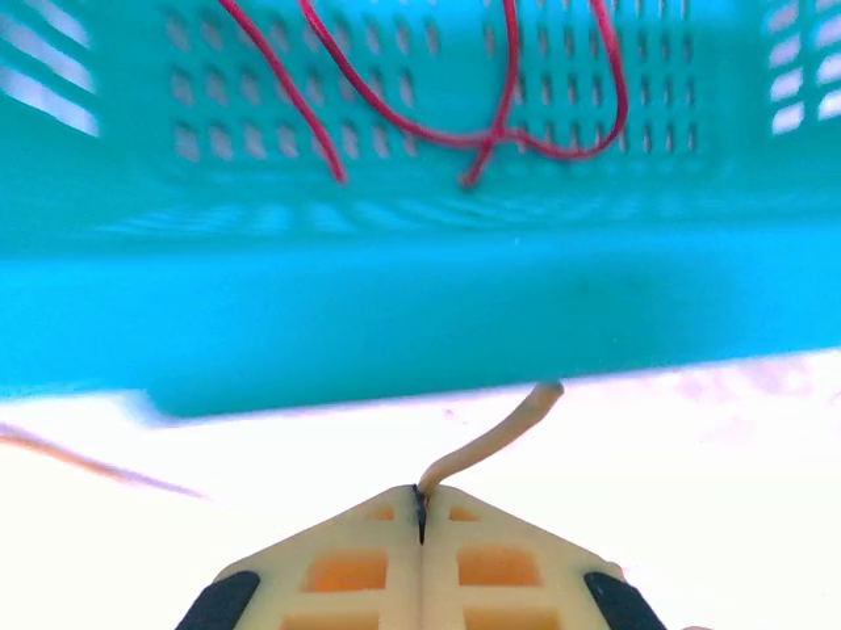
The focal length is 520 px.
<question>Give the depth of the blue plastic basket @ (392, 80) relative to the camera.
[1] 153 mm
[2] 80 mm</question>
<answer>1</answer>
